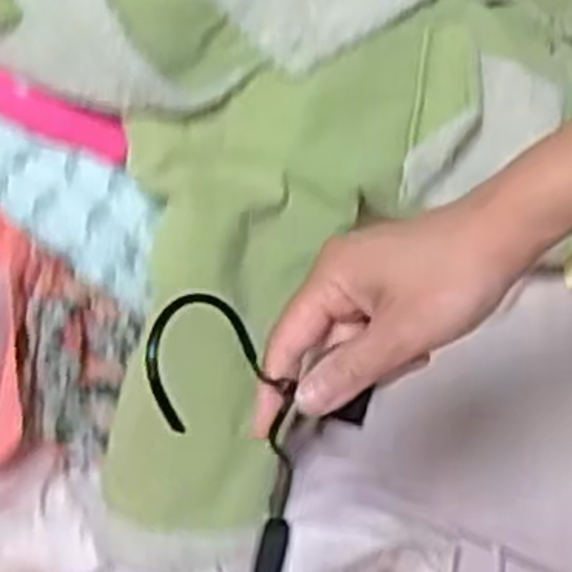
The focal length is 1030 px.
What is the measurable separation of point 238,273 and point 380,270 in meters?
0.217

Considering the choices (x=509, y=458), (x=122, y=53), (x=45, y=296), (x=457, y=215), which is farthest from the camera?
(x=509, y=458)

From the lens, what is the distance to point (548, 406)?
0.820 meters

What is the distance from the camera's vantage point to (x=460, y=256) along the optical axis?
0.438 meters

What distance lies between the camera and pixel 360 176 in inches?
27.21

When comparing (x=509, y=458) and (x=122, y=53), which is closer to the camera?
(x=122, y=53)

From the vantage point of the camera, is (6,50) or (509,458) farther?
(509,458)

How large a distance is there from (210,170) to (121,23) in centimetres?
10.9

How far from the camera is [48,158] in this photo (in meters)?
0.669

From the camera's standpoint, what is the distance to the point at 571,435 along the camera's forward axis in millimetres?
813

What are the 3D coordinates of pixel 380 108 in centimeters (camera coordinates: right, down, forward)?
(6.4, -12.1, 69.6)

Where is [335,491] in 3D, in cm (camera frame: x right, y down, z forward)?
(3.7, 14.7, 77.0)

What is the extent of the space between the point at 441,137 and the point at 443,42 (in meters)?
0.075

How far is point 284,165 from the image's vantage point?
2.238 feet

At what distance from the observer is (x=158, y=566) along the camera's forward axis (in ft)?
2.318

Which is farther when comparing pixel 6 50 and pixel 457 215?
pixel 6 50

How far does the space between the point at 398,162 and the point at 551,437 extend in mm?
270

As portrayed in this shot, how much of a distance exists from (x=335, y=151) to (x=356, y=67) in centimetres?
6.1

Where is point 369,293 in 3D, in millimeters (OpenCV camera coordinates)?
(37, 3, 459)

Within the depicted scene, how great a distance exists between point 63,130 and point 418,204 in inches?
9.25

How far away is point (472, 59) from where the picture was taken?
72.3cm

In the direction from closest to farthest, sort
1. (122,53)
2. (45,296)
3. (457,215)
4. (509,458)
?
1. (457,215)
2. (122,53)
3. (45,296)
4. (509,458)

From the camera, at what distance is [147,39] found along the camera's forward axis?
631 millimetres
